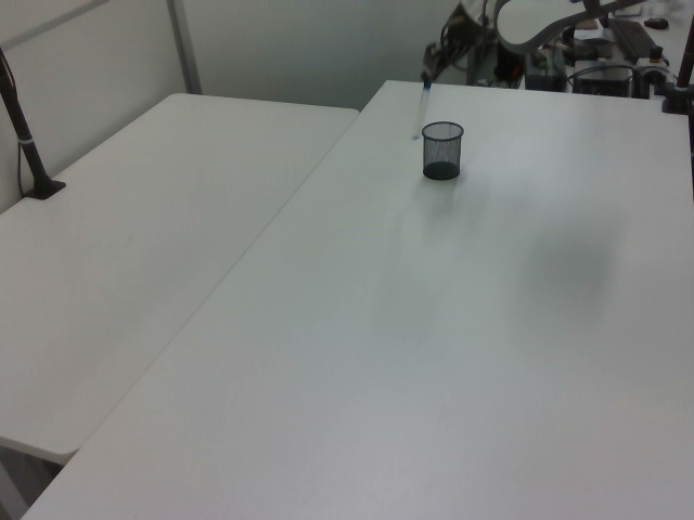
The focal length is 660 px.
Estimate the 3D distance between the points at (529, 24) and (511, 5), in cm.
4.0
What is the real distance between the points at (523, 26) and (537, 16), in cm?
2.4
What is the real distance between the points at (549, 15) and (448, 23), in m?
0.26
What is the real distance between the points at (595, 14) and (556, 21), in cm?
5.5
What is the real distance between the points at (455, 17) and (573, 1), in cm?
26.6
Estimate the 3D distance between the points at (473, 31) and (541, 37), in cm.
19.2
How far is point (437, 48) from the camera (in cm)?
120.8
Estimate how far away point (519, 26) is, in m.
1.00
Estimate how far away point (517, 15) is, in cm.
99.5
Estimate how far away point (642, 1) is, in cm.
91.7
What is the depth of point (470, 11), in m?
1.14
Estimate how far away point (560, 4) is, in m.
0.96
